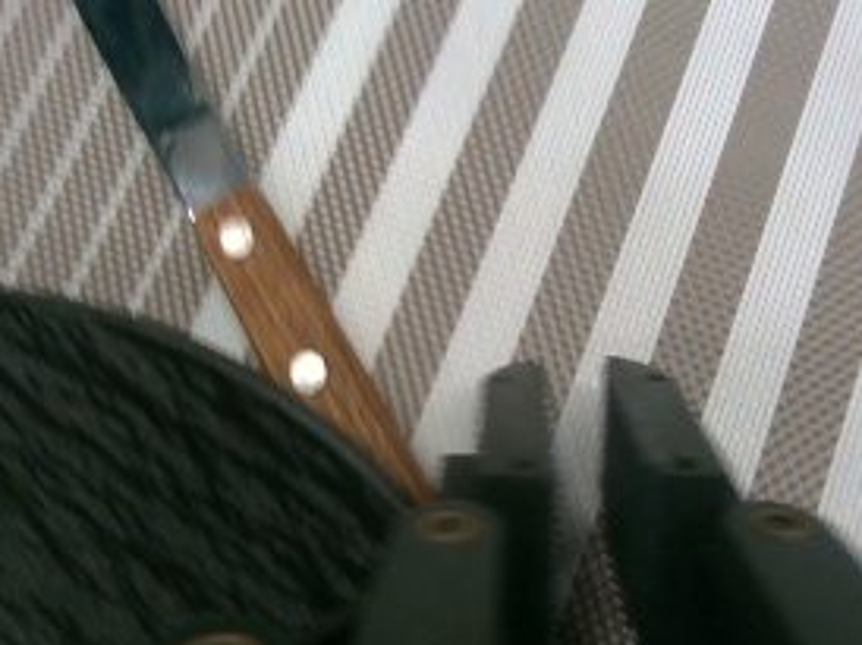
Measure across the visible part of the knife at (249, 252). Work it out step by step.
Real size ≈ 1.3 cm
Opposite edges: (216, 271), (284, 233)
Apparent size = √((284 - 216)² + (271 - 233)²) = 78 px
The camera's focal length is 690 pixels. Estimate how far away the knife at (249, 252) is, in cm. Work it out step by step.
Depth = focal length × real size / apparent size = 690 × 1.3 / 78 = 11.5 cm
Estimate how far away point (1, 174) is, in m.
0.131
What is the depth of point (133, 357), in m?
0.100
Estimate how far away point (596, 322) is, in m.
0.122
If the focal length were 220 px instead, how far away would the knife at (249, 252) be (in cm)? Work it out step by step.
Depth = focal length × real size / apparent size = 220 × 1.3 / 78 = 3.7 cm
